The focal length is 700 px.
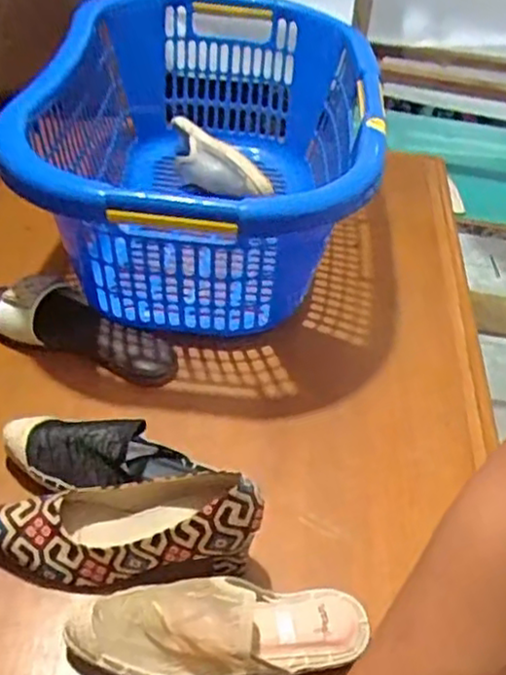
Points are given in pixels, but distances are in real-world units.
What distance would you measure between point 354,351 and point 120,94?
537 mm

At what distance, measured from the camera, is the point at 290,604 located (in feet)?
1.886

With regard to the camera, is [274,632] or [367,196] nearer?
[274,632]

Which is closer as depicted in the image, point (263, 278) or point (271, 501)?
point (271, 501)

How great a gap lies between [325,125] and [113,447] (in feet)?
2.051

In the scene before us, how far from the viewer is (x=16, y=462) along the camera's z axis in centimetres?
67.1

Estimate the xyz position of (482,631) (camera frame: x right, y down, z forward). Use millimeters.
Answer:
(99, 127, 295)

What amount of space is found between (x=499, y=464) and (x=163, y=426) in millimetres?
455

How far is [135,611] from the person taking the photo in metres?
0.548

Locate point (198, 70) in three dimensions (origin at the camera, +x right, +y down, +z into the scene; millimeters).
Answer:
(-82, -409, 1102)

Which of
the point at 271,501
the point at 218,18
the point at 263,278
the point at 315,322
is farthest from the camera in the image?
the point at 218,18

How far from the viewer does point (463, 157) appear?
1.396 metres

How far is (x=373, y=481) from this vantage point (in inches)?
27.91

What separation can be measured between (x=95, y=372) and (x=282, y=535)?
281 mm

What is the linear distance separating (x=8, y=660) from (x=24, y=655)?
0.013 m

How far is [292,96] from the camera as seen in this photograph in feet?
3.673

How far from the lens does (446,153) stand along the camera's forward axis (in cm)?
138.9

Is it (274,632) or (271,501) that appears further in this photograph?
(271,501)

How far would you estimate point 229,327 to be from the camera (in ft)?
2.708

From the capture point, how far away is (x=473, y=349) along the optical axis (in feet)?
2.820

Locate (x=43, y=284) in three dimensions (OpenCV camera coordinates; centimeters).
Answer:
(-23.5, -5.8, 80.1)

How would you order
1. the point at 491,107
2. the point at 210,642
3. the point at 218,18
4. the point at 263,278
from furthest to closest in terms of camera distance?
the point at 491,107, the point at 218,18, the point at 263,278, the point at 210,642

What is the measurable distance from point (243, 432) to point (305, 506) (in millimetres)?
102
